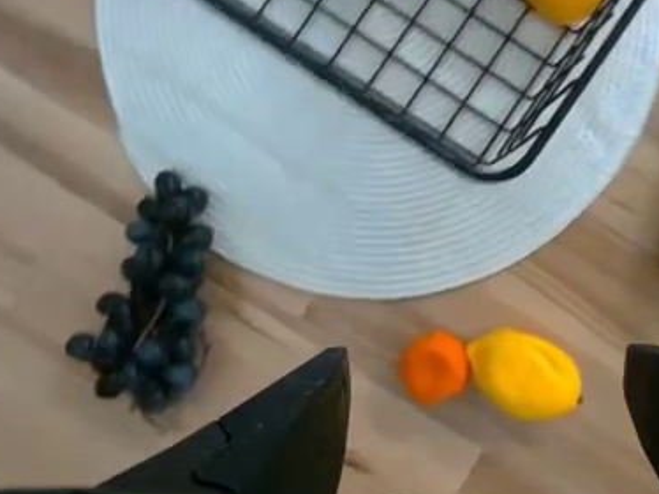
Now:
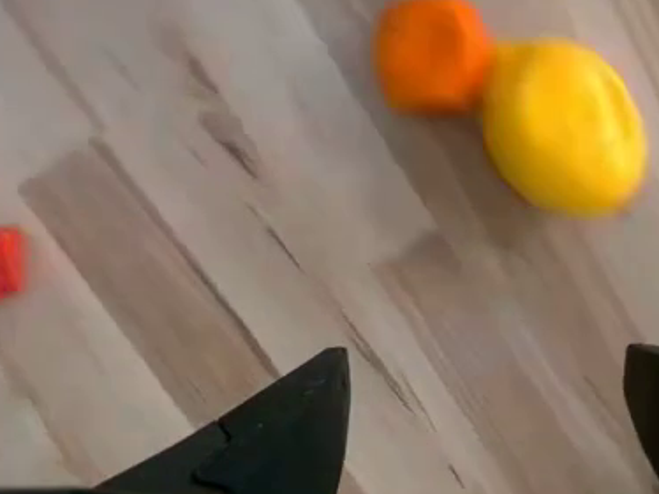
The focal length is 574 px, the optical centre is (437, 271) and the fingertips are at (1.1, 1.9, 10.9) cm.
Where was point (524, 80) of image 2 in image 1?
[490, 363]
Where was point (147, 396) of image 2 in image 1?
out of view
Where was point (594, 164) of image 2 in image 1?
[549, 392]
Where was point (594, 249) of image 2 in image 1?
[583, 418]
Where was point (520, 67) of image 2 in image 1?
[485, 357]
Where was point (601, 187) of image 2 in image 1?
[560, 401]
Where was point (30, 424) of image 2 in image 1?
out of view
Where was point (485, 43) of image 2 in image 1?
[460, 356]
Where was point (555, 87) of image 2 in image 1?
[508, 363]
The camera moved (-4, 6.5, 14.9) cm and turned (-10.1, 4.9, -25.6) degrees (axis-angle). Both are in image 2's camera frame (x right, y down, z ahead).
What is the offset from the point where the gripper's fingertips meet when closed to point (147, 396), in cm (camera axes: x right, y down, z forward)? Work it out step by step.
In image 1: out of view, so can't triangulate
Depth ≈ 24.1 cm
Right of the camera = (x - centre x) * depth / focal length = (147 - 437) * 24.1 / 574 = -12.2 cm
Down from the camera = (y - centre y) * depth / focal length = (396 - 271) * 24.1 / 574 = 5.2 cm
Offset = (right, down, depth) - fingertips = (-12.2, 5.2, 24.1) - (1.1, 1.9, 10.9) = (-13.3, 3.3, 13.2) cm
Is that point where the fingertips would close? no
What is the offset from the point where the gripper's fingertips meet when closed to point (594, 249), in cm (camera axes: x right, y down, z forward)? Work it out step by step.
In image 1: (583, 418)
Lens distortion: small
With the camera's turn undone = (583, 418) rotated by (10.1, -4.9, 25.6) degrees = (477, 351)
Disparity in x = 477 - 594 = -117 px
Pixels from centre = 477 - 437 = 40 px
Depth = (focal length * move right - pixels from centre * move ahead) / disparity = (574 * (-4) - 40 * 14.9) / (-117) = (-2296 - 596) / (-117) = -2892 / (-117) = 24.7 cm
Right of the camera = (x - centre x) * depth / focal length = (594 - 437) * 24.7 / 574 = 6.8 cm
Down from the camera = (y - centre y) * depth / focal length = (249 - 271) * 24.7 / 574 = -0.9 cm
Offset = (right, down, depth) - fingertips = (6.8, -0.9, 24.7) - (1.1, 1.9, 10.9) = (5.7, -2.8, 13.8) cm
Is that point where the fingertips would close? no
